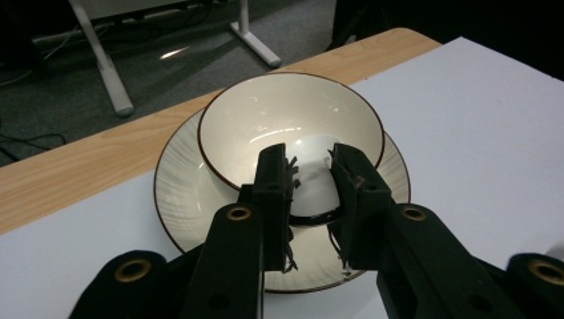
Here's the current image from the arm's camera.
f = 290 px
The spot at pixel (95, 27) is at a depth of 1.61 meters.
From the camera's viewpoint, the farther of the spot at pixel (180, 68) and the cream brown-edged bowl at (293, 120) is the spot at pixel (180, 68).
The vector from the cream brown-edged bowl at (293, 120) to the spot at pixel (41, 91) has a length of 1.60 meters.
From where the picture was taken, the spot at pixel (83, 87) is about 1.36 meters away.
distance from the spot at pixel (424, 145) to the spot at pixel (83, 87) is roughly 1.56 meters
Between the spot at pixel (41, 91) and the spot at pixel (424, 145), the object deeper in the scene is the spot at pixel (41, 91).
